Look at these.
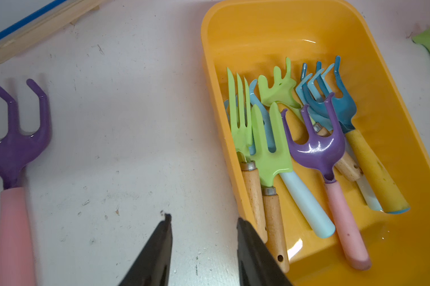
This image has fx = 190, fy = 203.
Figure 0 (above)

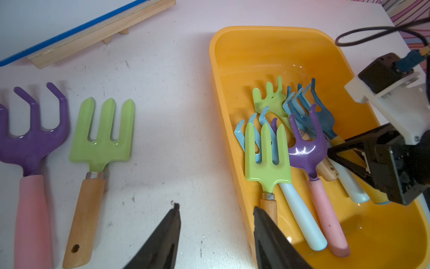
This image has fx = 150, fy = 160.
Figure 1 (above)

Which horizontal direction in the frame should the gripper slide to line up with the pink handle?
Right
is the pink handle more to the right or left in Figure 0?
Left
